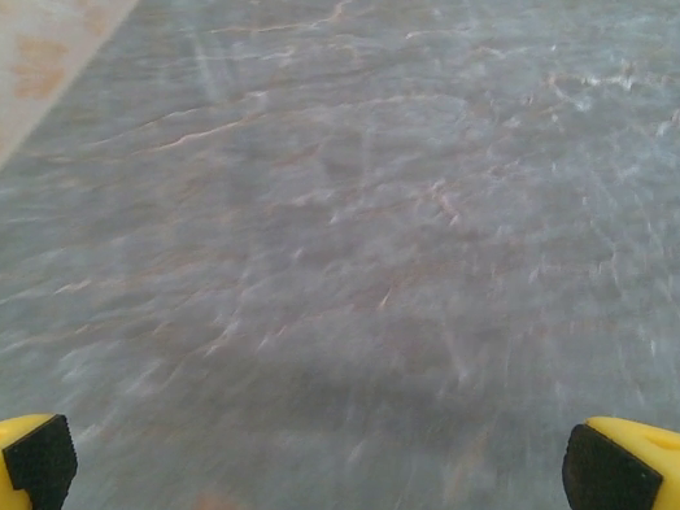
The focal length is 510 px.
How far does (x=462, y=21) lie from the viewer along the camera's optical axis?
28.3cm

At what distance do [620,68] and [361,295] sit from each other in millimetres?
172

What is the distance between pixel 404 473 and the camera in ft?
0.494

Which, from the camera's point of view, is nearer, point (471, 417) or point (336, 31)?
point (471, 417)

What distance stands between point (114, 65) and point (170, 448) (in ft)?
0.785

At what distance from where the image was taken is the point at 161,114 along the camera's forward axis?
26.5 cm

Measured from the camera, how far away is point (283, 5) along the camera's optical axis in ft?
1.040

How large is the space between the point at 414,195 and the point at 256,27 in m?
0.167

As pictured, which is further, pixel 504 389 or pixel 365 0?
pixel 365 0

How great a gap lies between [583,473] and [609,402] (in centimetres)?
7.6

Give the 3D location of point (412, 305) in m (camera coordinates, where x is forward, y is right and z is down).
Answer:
(0.183, 0.025, 0.018)

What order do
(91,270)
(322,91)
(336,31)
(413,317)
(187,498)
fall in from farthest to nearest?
(336,31) → (322,91) → (91,270) → (413,317) → (187,498)

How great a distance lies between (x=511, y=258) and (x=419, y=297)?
0.123 ft

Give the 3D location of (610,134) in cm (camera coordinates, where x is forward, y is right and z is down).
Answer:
(22.1, 11.5, -5.1)

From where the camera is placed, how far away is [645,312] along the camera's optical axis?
0.565 feet

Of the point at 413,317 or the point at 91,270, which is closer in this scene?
the point at 413,317

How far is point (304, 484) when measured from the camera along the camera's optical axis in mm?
151

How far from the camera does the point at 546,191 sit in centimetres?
20.6

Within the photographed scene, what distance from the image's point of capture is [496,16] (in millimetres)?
283

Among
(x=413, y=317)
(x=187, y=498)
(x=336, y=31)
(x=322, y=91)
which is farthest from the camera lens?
(x=336, y=31)

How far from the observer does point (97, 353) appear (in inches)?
7.26

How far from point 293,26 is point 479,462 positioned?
257 millimetres

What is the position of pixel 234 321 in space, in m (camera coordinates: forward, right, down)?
(0.187, -0.039, 0.024)
